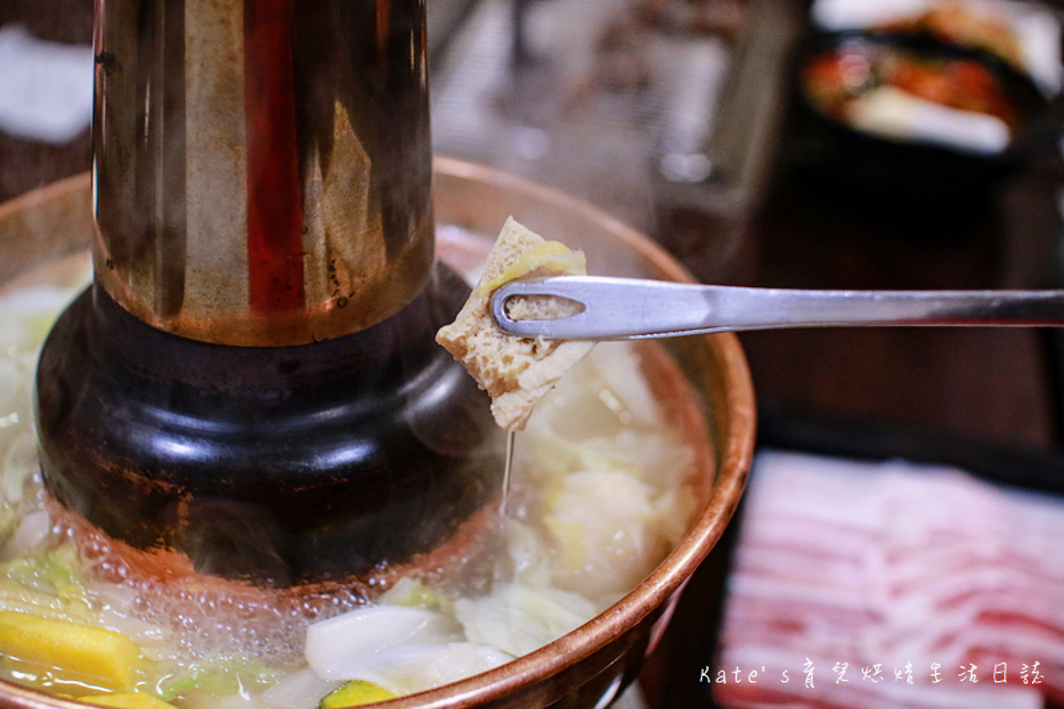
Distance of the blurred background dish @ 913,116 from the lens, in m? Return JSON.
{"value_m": 0.666}
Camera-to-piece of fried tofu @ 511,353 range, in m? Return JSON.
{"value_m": 0.307}
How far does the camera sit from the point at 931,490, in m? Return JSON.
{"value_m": 0.519}
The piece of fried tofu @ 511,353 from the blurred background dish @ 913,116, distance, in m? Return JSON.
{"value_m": 0.431}
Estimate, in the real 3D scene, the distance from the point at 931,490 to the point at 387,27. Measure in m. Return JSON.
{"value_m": 0.321}
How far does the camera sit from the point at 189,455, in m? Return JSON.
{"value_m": 0.316}
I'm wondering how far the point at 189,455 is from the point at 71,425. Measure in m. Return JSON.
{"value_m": 0.034}
